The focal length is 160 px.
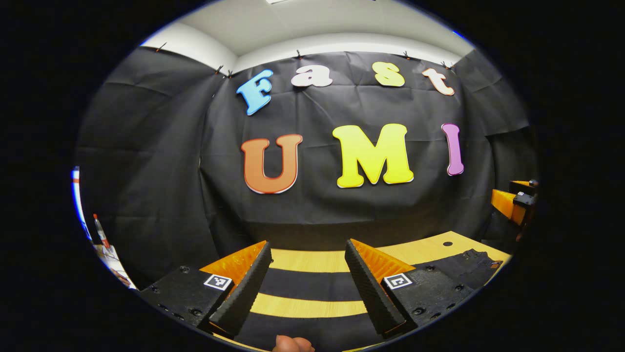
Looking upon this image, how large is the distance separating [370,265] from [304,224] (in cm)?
58.6

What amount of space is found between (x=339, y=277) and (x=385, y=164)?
541mm

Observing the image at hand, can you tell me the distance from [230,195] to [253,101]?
2.106 feet

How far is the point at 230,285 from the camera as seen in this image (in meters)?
0.06

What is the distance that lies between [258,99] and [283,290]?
3.487 feet

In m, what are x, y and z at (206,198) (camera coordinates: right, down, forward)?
(-0.598, 0.130, 0.745)

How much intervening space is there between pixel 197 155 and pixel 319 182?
748 millimetres

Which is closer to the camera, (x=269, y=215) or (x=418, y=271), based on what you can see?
(x=418, y=271)

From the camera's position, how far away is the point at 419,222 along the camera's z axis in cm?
57.3

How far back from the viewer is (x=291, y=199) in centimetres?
68.4

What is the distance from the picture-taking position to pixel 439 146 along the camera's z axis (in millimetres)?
540

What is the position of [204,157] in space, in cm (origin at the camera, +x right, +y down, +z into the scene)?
(-63.1, -14.5, 76.5)

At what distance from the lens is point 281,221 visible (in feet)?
2.21

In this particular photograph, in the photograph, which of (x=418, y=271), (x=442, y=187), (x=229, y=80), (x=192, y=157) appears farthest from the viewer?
(x=229, y=80)

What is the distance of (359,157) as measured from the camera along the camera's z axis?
2.118 feet

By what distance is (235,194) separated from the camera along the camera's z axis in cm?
72.9

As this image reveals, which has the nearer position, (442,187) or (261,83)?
(442,187)

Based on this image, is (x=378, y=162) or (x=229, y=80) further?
(x=229, y=80)

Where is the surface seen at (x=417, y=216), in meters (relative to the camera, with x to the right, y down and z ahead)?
(0.484, 0.194, 0.572)

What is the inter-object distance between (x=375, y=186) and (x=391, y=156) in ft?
0.54

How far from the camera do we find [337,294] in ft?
1.09

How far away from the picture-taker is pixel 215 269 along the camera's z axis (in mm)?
79

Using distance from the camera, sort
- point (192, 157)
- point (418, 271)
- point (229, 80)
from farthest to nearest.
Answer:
point (229, 80), point (192, 157), point (418, 271)
